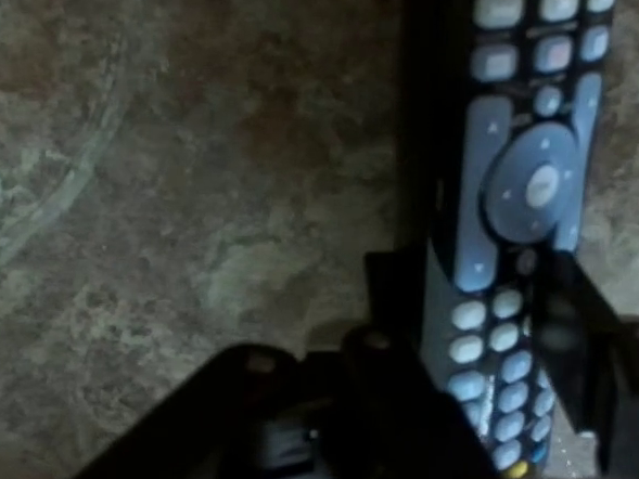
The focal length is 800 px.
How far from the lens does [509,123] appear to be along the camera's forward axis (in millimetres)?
141

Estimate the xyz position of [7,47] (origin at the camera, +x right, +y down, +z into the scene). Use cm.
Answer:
(-6.8, -4.2, 17.2)

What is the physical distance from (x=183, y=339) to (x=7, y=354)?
0.046 meters

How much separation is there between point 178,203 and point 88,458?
0.084 metres

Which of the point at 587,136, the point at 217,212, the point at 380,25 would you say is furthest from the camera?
the point at 217,212

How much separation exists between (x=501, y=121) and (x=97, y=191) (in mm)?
98

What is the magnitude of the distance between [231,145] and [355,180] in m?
0.030

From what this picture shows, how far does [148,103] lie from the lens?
0.587ft

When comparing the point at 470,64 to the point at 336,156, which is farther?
the point at 336,156

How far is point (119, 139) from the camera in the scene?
18.3 cm

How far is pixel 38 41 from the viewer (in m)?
0.171

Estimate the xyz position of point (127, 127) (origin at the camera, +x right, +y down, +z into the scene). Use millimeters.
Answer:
(-44, -26, 181)

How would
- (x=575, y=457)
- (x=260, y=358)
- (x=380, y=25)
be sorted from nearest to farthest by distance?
(x=260, y=358), (x=380, y=25), (x=575, y=457)

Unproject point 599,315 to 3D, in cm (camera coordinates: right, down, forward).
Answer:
(4.8, 1.3, 13.7)

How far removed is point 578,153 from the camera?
0.151 m

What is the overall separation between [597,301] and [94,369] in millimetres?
131

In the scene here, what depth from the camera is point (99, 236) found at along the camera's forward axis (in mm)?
194

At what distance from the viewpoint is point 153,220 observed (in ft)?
0.633

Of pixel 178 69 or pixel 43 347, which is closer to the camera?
pixel 178 69

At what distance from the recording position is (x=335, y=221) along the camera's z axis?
19.4 cm

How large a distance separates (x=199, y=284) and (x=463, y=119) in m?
0.090

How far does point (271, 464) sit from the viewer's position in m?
0.120
